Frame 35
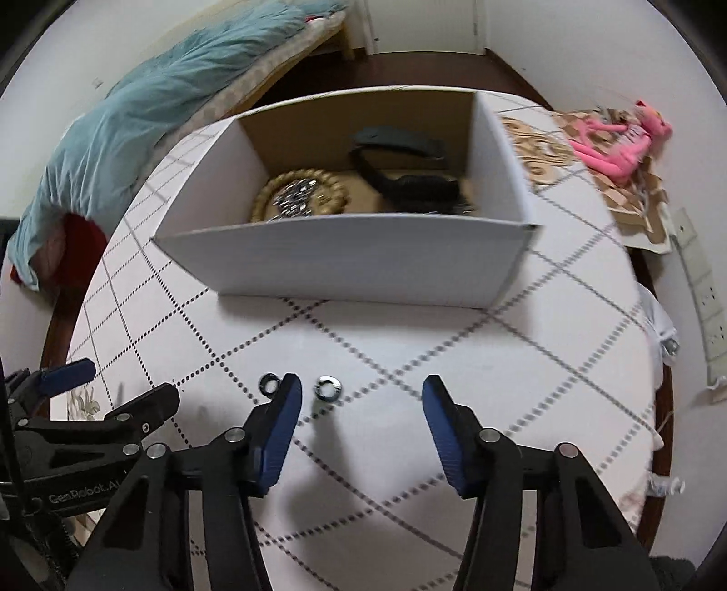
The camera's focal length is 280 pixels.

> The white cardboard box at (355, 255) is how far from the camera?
Around 11.4 cm
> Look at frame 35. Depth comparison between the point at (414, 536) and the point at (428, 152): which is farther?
The point at (428, 152)
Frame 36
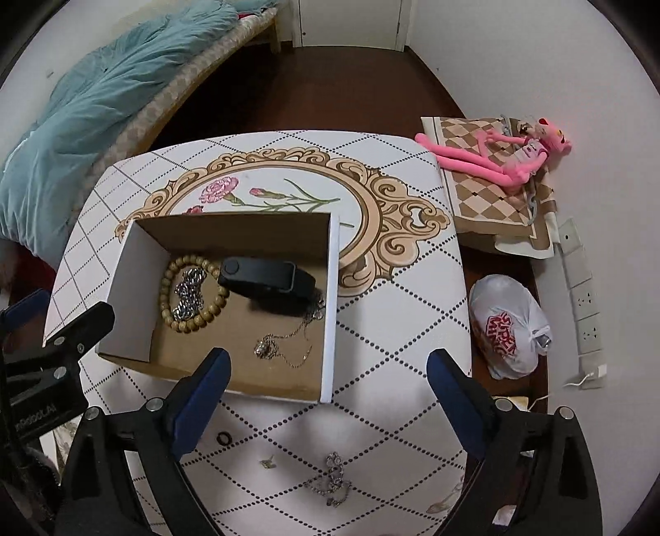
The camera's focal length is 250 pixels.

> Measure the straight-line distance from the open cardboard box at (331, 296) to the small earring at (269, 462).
Around 15.2 cm
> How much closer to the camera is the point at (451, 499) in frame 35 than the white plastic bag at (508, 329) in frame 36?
34.6 cm
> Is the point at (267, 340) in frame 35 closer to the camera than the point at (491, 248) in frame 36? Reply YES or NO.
YES
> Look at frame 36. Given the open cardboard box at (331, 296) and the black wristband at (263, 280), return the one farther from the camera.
The black wristband
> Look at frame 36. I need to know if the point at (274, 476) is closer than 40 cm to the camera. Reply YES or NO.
YES
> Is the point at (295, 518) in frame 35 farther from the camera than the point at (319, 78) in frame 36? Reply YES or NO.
NO
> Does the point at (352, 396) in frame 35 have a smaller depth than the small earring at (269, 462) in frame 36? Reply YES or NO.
YES
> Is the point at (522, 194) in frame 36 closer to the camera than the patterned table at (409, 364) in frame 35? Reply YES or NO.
NO
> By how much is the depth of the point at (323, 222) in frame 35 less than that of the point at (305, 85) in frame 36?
104.8 cm
